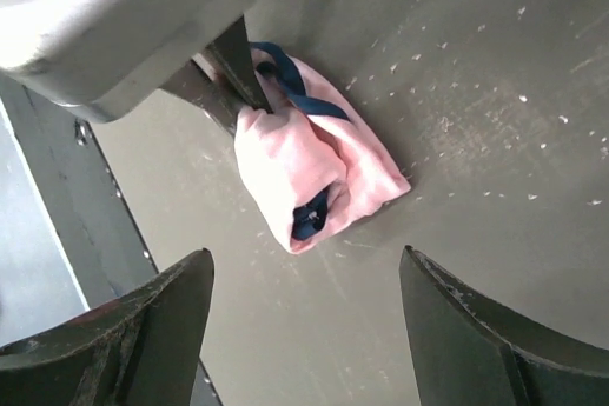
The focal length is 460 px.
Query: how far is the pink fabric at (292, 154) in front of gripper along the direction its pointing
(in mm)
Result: That'd be 58 mm.
